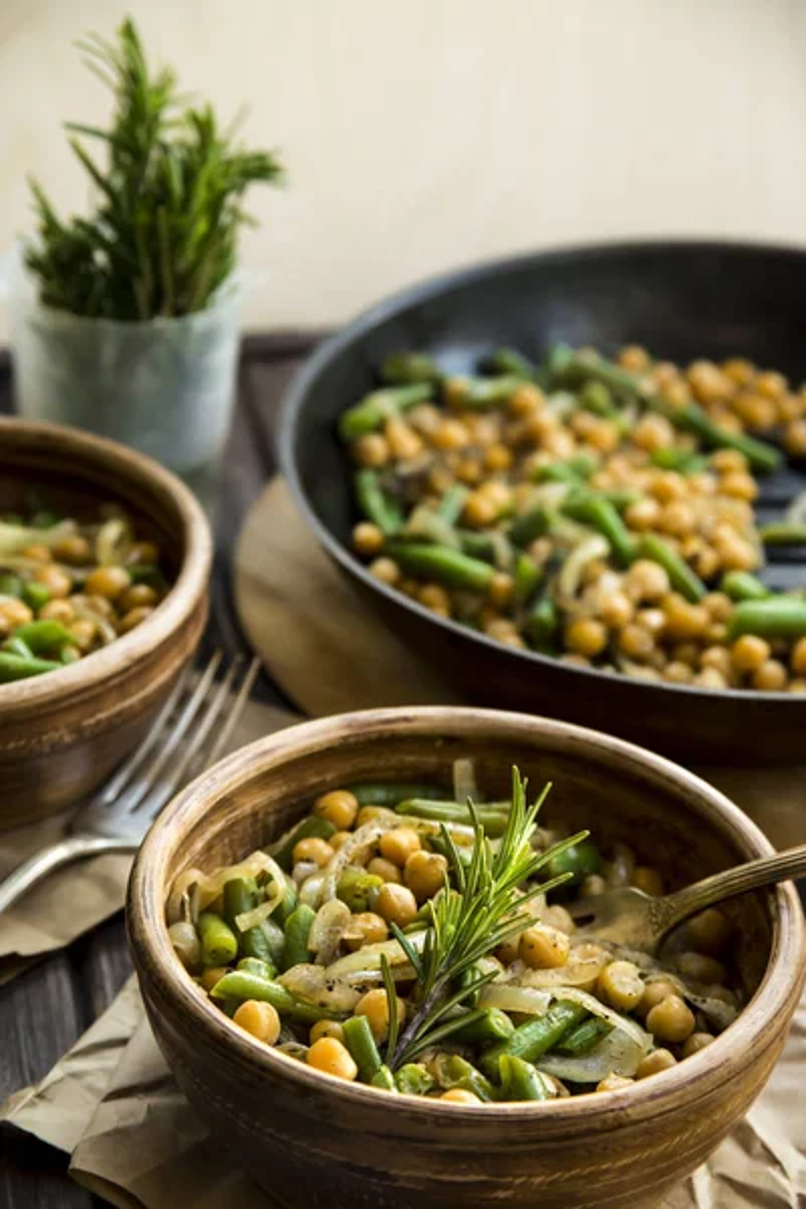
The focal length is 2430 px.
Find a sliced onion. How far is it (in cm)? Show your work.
Position in the image: (597, 1060)
Edges: (539, 1068), (645, 1050)
Span in pixels = √((645 − 539)² + (1068 − 1050)²) = 108 px
Actual span ≈ 2.4 cm
Depth = focal length × actual span ÷ span in pixels = 2430 × 2.4 ÷ 108 = 54.0 cm
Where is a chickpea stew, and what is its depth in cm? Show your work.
Position in the image: (446, 950)
Edges: (168, 901), (740, 1002)
Span in pixels = √((740 − 168)² + (1002 − 901)²) = 581 px
Actual span ≈ 13.1 cm
Depth = focal length × actual span ÷ span in pixels = 2430 × 13.1 ÷ 581 = 54.8 cm
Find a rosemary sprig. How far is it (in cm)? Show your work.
Position in the image: (470, 925)
Edges: (389, 1066), (547, 784)
Span in pixels = √((547 − 389)² + (1066 − 784)²) = 323 px
Actual span ≈ 7.1 cm
Depth = focal length × actual span ÷ span in pixels = 2430 × 7.1 ÷ 323 = 53.4 cm
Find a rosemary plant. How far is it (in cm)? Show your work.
Position in the image: (148, 200)
Edges: (121, 319), (174, 75)
Span in pixels = √((174 − 121)² + (319 − 75)²) = 250 px
Actual span ≈ 7.8 cm
Depth = focal length × actual span ÷ span in pixels = 2430 × 7.8 ÷ 250 = 75.8 cm
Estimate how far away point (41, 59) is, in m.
0.876
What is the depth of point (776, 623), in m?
0.728
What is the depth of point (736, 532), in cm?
79.0
